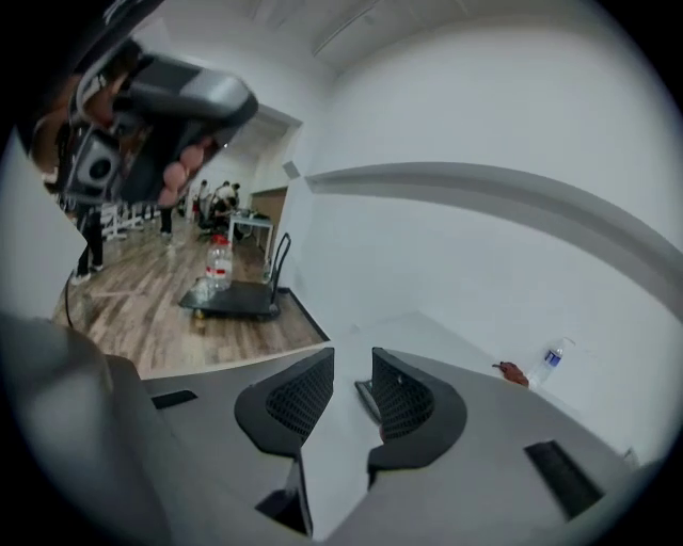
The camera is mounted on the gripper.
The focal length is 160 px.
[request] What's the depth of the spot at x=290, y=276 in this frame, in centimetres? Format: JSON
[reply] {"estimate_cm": 176.6}
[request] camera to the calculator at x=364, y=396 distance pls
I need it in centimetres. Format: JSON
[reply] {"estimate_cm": 26.0}
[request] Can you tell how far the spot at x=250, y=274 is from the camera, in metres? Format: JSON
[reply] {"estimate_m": 1.908}
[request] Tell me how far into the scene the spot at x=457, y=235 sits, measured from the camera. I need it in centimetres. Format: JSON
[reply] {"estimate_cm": 58.6}
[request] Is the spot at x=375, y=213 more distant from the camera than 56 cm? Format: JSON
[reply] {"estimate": true}
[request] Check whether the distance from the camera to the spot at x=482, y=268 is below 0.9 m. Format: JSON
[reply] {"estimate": true}
